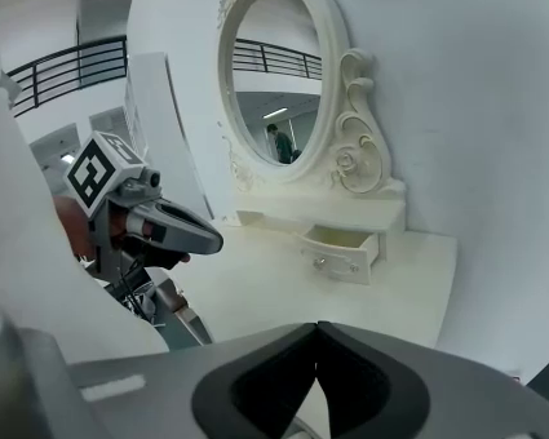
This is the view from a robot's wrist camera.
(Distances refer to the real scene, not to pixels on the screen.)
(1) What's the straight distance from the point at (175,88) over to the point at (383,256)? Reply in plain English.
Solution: As the crow flies, the point at (175,88) to the point at (383,256) is 1677 mm.
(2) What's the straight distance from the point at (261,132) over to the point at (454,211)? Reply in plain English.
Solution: As the crow flies, the point at (261,132) to the point at (454,211) is 692 mm.
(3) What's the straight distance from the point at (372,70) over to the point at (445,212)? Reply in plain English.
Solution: As the crow flies, the point at (372,70) to the point at (445,212) is 359 mm.
